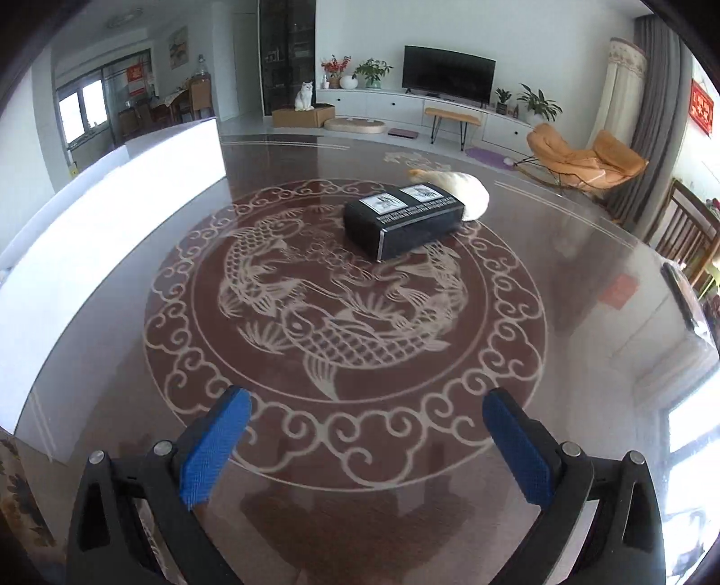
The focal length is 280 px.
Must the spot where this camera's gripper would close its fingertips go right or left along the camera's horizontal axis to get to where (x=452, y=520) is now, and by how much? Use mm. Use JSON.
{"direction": "right", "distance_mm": 42}

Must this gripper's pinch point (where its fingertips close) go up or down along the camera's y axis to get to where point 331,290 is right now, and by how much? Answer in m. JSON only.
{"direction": "up", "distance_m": 0.051}

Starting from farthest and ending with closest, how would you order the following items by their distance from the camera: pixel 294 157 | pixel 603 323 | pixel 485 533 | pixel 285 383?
1. pixel 294 157
2. pixel 603 323
3. pixel 285 383
4. pixel 485 533

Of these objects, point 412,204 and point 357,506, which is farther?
point 412,204

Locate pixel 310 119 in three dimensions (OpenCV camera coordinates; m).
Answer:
(-0.528, -1.872, 2.219)

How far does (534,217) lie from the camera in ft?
0.974

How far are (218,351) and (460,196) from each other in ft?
0.812

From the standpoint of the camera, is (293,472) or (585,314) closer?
(293,472)

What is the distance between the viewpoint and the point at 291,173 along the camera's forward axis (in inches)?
13.30

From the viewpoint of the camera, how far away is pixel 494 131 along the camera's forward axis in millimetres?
1931

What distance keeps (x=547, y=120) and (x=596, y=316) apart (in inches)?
105.18

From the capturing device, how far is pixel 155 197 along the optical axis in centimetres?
24.5

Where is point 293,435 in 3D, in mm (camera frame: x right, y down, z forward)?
(-37, 66, 132)

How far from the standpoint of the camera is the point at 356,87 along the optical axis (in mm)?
2183

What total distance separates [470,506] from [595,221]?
0.469 meters

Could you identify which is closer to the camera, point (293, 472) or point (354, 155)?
point (293, 472)

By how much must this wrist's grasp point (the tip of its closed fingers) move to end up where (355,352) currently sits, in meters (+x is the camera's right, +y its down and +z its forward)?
(-0.007, -0.011, 0.038)

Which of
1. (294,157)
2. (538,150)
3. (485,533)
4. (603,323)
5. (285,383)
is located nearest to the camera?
(485,533)

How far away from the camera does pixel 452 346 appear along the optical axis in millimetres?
171

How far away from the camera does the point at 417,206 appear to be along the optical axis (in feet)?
0.714

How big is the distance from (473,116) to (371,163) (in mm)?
2384

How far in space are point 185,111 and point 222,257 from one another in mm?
4437

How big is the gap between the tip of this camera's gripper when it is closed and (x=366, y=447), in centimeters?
3.3

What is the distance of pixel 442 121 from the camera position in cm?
204.9

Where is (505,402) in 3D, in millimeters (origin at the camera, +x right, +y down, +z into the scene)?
(54, 35, 93)

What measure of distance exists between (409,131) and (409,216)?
8.666 feet

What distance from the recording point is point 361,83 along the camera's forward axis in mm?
2146
